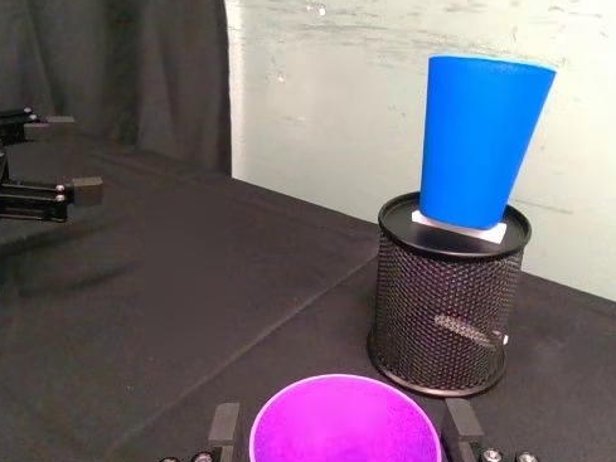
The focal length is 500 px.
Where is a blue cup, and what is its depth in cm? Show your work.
Location: (479, 141)
Edge pixels: (447, 230), (495, 58)
Apparent size = sqrt((495 - 447)^2 + (230 - 58)^2) = 179 px
Actual size ≈ 8.7 cm
Depth = focal length * actual size / apparent size = 500 * 8.7 / 179 = 24.3 cm
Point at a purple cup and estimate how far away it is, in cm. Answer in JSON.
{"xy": [344, 451], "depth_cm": 17.3}
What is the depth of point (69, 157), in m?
0.680
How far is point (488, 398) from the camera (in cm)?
29.2
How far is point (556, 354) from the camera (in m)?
0.330
